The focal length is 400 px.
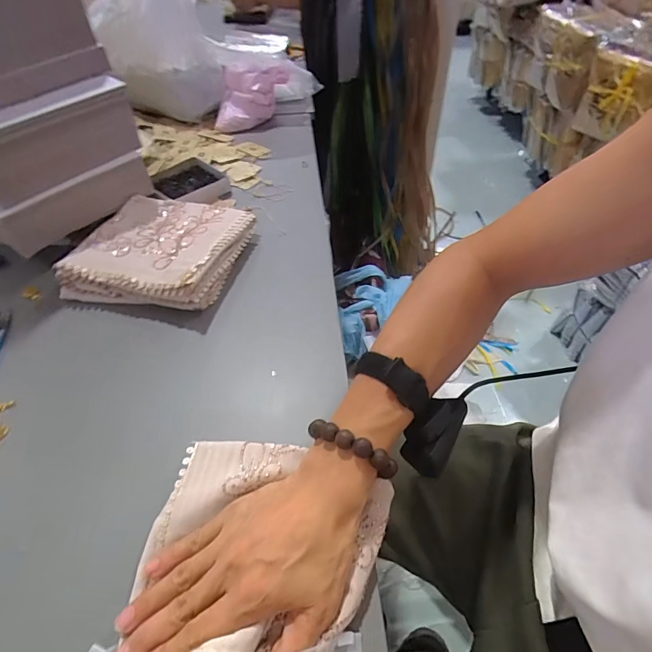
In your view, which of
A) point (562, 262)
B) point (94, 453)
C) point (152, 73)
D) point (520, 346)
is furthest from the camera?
point (520, 346)

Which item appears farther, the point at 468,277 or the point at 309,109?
the point at 309,109

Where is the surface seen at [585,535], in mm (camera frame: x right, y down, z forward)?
(192, 155, 297)

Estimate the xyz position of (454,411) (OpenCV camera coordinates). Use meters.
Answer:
(0.108, 0.072, 0.337)

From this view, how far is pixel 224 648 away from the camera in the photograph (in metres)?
0.245

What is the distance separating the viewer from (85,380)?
0.467 meters

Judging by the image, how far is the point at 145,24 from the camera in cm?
69.2

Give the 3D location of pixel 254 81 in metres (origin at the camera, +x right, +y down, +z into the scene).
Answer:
(-0.137, -0.472, 0.774)

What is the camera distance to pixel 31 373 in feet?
1.457

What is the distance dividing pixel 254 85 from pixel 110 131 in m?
0.345

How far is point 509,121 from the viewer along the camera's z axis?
7.077 ft

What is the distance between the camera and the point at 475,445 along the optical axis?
0.449 meters

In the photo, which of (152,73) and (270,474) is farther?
(152,73)

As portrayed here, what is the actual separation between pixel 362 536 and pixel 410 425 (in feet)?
0.296

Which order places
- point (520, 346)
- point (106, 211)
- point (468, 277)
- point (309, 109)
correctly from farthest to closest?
point (520, 346) > point (309, 109) > point (106, 211) > point (468, 277)

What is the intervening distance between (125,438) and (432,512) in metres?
0.360

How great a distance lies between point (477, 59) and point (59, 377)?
2762 millimetres

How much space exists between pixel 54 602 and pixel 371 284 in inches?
35.60

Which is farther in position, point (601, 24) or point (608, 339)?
point (601, 24)

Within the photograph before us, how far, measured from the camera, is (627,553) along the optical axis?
0.264 meters

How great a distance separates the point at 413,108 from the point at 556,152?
2.667ft

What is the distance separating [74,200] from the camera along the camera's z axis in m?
0.521

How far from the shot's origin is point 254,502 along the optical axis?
0.299 metres
